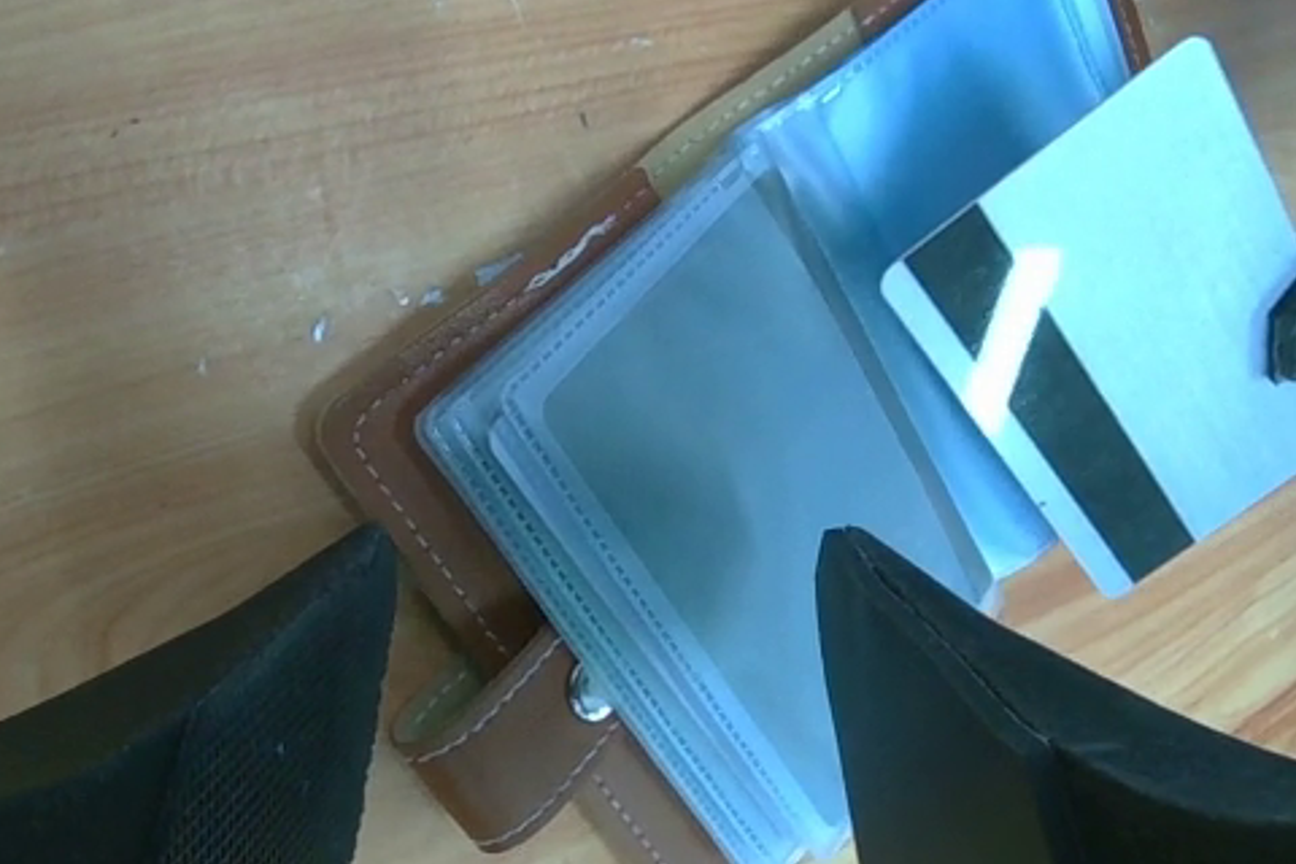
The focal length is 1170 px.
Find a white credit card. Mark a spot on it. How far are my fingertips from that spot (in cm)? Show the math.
Where the fingertips would meet: at (598, 551), depth ≈ 14.9 cm
White credit card: at (1086, 292), depth ≈ 17.1 cm
Forward = object depth - fingertip depth = 17.1 - 14.9 = 2.2 cm
Right of the fingertips ≈ 7.2 cm
Down from the fingertips ≈ -3.5 cm
Distance = sqrt(forward^2 + right^2 + down^2) = sqrt(2.2^2 + 7.2^2 + (-3.5)^2) = 8.3 cm
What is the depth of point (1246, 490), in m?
0.193
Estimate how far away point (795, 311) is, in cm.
16.5
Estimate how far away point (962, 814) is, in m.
0.087
